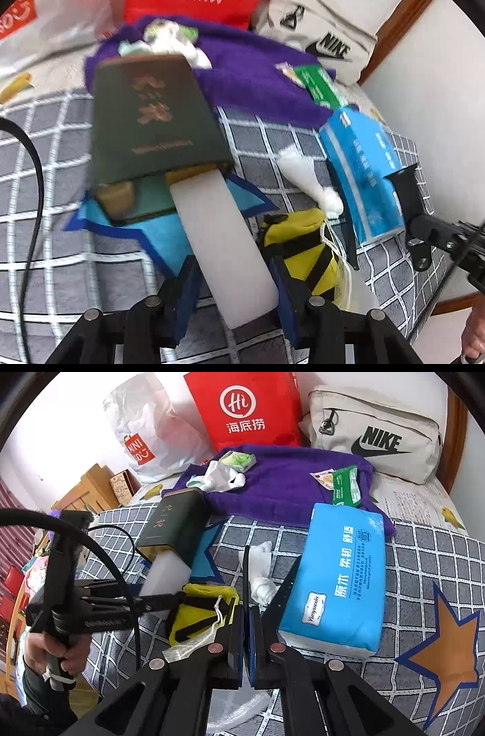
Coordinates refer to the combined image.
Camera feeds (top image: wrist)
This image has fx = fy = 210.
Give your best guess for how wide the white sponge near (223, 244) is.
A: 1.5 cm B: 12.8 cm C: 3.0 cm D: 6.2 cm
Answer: C
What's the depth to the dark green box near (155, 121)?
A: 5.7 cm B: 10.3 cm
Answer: B
